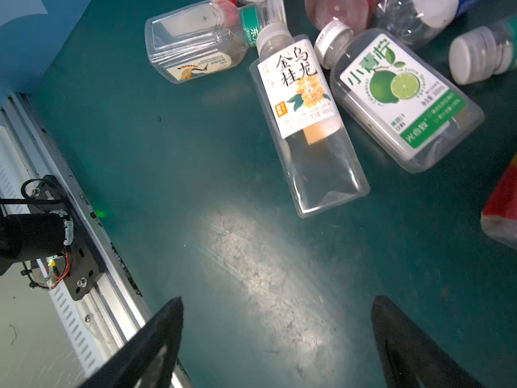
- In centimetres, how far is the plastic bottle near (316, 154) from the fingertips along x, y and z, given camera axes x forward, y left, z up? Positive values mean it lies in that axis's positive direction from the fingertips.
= (11.1, -4.1, 7.6)
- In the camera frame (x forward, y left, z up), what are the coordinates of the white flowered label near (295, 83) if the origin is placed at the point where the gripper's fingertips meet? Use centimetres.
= (12.2, -2.2, 14.2)
